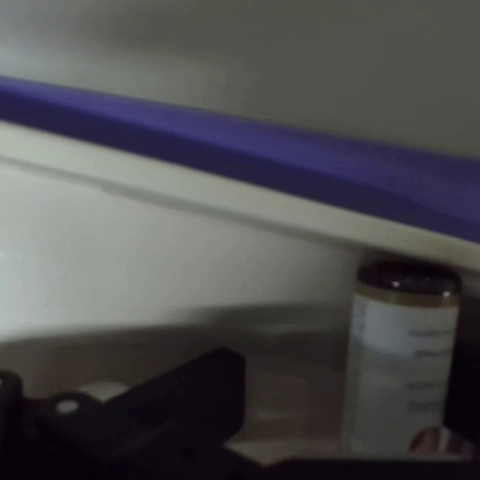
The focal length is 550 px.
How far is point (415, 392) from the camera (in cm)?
12.5
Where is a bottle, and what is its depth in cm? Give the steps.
Pixel: (409, 291)
Opposite edges: (348, 355), (450, 364)
Span in pixels = sqrt((450 - 348)^2 + (364 - 355)^2) = 102 px
Physical span ≈ 2.3 cm
Distance from the camera = focal length * physical span / span in pixels = 550 * 2.3 / 102 = 12.4 cm
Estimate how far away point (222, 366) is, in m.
0.123
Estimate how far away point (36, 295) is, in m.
0.125
